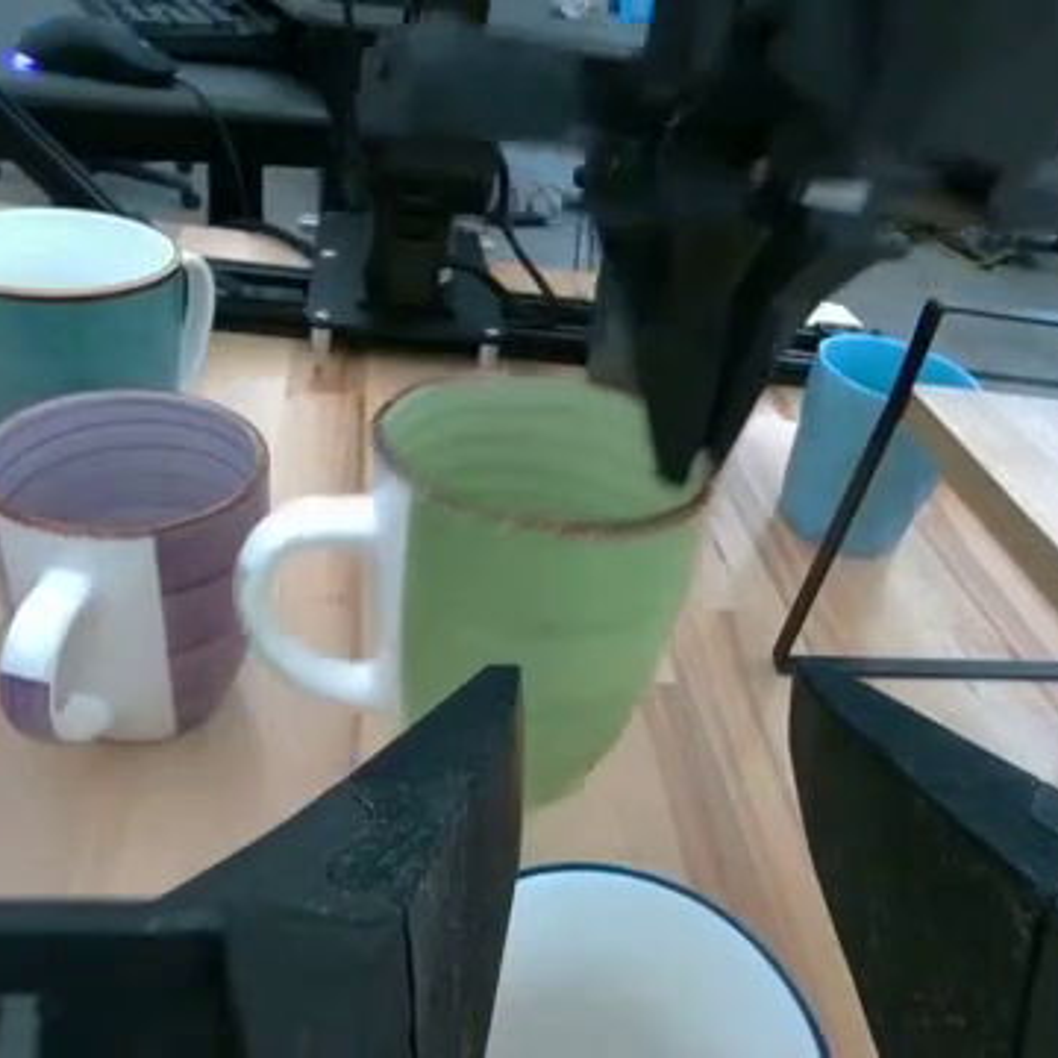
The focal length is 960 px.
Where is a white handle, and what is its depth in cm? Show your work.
Pixel: (45, 615)
Edge pixels: (38, 585), (61, 739)
Size in pixels = sqrt((61 - 38)^2 + (739 - 585)^2) = 156 px
Physical size ≈ 4.7 cm
Depth = focal length * physical size / size in pixels = 960 * 4.7 / 156 = 28.9 cm
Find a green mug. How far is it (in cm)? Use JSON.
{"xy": [66, 292], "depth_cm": 34.6}
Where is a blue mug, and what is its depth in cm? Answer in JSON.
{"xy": [894, 504], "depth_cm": 50.3}
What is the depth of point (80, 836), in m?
0.301
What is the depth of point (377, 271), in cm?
61.1
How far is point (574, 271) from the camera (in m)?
0.754
